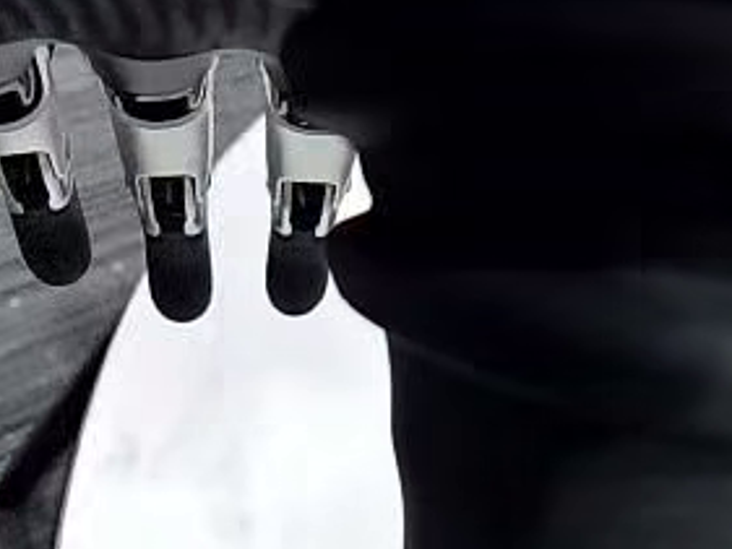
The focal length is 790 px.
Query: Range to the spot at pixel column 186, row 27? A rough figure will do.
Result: 0.09 metres
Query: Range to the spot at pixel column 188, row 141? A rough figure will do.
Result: 0.16 metres
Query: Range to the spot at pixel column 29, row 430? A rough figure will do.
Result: 0.67 metres
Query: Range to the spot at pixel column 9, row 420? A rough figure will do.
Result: 0.67 metres
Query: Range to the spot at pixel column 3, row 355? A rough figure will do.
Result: 0.69 metres
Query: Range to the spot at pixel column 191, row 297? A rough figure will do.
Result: 0.20 metres
